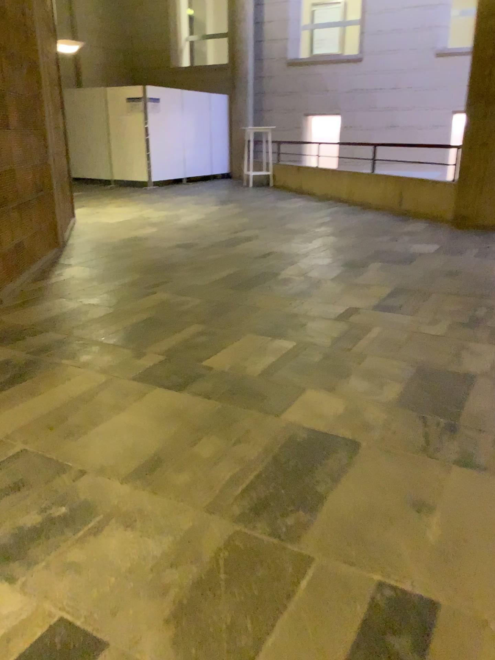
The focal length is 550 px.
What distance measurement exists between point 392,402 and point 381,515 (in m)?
0.73

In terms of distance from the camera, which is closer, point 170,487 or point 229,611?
point 229,611

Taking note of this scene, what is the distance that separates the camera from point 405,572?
4.47ft

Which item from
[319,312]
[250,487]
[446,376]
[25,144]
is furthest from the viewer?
[25,144]

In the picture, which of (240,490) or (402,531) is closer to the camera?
(402,531)

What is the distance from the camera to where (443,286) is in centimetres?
390

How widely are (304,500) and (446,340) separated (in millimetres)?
1590

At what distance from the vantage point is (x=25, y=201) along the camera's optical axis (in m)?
4.05

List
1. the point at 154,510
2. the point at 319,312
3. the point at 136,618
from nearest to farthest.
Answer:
the point at 136,618
the point at 154,510
the point at 319,312

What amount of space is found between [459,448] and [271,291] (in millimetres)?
2082

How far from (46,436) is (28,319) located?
1430 millimetres

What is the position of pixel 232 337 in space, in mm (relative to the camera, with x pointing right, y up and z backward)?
(-77, -80, -2939)

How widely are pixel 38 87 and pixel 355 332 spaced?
2.89 metres

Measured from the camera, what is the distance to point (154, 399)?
2.27m

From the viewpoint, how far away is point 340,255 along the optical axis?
190 inches

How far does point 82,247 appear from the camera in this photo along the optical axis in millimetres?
4980

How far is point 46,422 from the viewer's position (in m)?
2.09

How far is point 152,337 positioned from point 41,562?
1.64 m

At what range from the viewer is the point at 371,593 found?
1299 mm

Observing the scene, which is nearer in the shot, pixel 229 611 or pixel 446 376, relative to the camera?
pixel 229 611

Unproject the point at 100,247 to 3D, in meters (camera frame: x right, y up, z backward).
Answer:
(-1.33, 0.69, -4.99)

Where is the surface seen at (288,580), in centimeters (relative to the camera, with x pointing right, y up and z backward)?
(10, -63, -134)

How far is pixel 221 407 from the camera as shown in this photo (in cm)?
220
